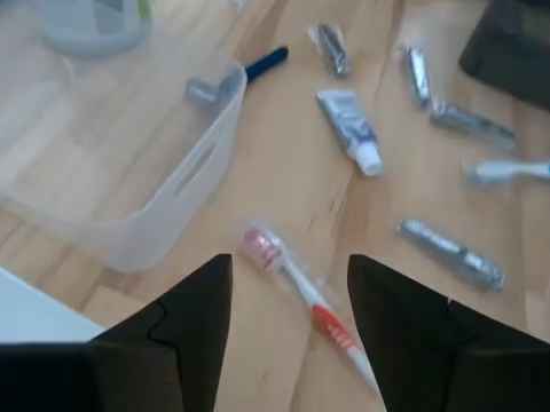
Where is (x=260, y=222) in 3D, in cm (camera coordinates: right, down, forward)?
(-1.1, 1.2, 26.7)

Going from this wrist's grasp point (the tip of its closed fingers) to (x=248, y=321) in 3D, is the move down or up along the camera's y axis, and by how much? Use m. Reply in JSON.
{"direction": "down", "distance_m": 0.051}

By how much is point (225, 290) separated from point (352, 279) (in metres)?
0.04

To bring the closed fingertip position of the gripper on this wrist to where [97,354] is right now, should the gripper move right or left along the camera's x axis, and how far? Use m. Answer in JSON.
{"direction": "left", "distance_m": 0.023}

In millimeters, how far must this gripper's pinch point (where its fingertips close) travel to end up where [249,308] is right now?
132

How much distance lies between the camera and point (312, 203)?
0.924ft

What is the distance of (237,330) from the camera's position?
224mm

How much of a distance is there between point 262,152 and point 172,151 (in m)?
0.07

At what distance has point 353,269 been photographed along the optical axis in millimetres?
104

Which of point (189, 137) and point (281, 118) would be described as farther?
point (281, 118)

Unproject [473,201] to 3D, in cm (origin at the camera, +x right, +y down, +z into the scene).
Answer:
(16.0, -0.3, 30.5)

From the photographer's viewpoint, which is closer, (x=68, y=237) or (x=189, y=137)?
(x=68, y=237)

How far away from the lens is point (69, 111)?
0.29m

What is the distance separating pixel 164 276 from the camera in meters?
0.23

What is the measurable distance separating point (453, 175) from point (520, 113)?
0.420ft

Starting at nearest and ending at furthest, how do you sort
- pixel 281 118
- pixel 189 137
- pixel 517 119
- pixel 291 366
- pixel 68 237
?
pixel 291 366
pixel 68 237
pixel 189 137
pixel 281 118
pixel 517 119

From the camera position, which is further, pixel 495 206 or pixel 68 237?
pixel 495 206

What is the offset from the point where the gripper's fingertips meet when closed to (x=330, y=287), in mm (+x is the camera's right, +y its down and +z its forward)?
(31, 34, 138)

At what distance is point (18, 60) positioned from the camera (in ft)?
1.04

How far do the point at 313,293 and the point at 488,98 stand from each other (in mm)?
289

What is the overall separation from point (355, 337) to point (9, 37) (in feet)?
1.29

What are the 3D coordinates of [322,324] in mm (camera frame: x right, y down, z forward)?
(30, 74, 233)

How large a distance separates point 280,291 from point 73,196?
6.25 inches

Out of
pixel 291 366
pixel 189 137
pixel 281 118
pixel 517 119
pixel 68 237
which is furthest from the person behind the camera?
pixel 517 119

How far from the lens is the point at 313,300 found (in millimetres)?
239

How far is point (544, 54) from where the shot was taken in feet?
1.14

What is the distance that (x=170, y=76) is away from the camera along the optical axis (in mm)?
334
